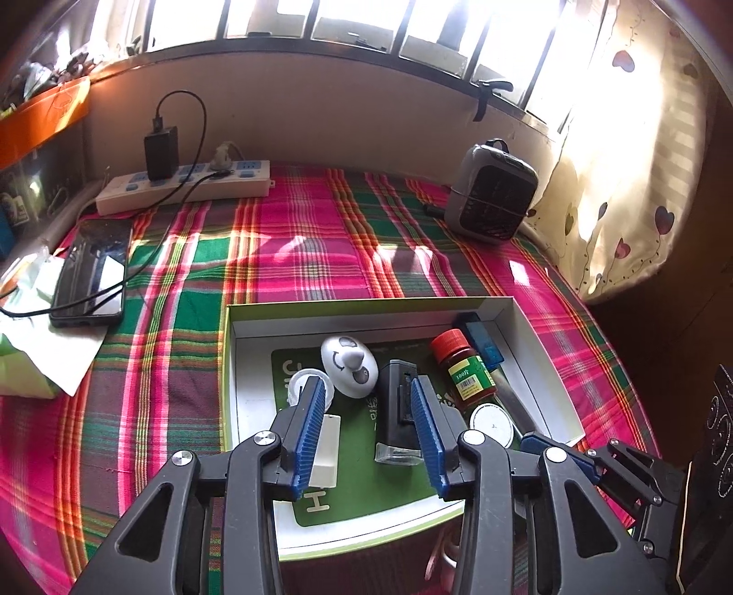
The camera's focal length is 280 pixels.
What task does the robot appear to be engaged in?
Handling small items in a box
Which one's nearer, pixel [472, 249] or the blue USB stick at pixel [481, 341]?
blue USB stick at pixel [481, 341]
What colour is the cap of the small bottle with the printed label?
Red
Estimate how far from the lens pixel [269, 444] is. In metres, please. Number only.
0.075
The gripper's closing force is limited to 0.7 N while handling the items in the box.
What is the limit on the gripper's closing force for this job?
0.7 N
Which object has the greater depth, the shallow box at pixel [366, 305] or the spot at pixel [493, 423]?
shallow box
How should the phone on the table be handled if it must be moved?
Gently, minding the cables around it
